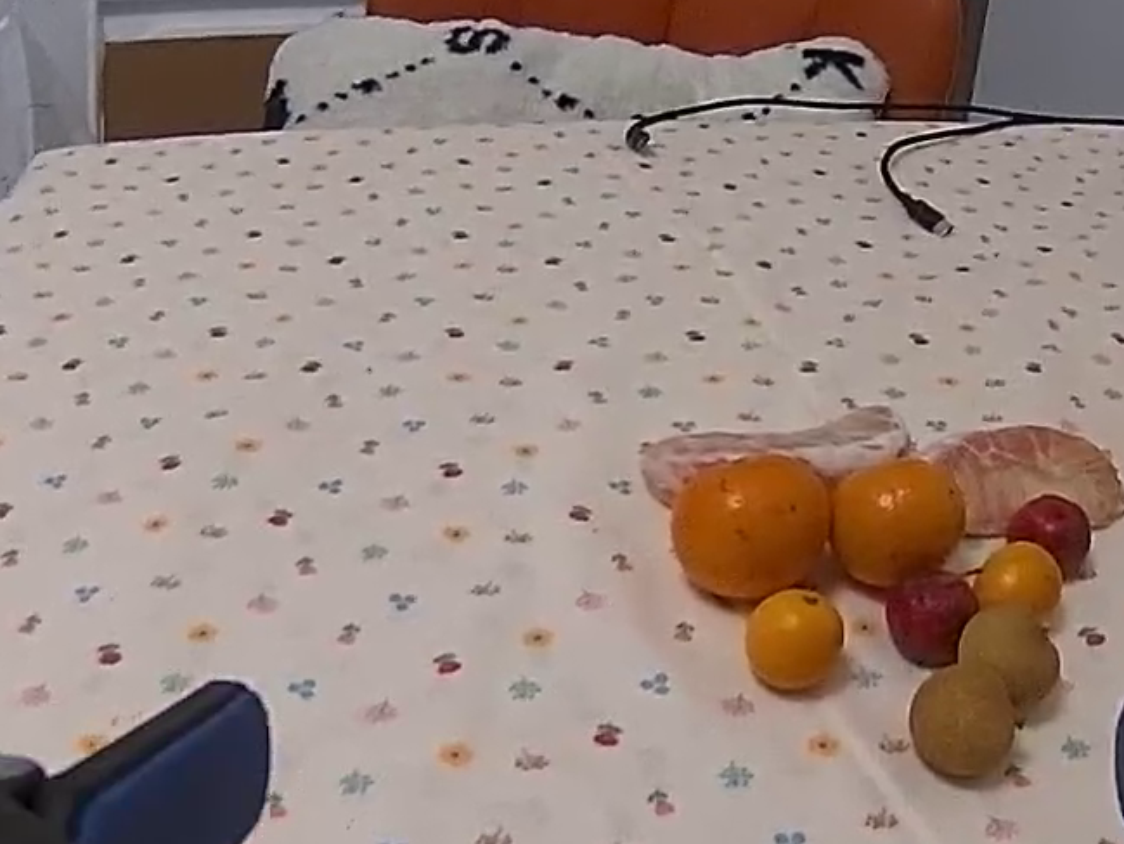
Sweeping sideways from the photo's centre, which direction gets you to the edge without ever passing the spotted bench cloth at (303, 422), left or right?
right
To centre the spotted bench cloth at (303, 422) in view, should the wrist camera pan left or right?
left
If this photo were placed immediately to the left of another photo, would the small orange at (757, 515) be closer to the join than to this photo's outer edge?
yes
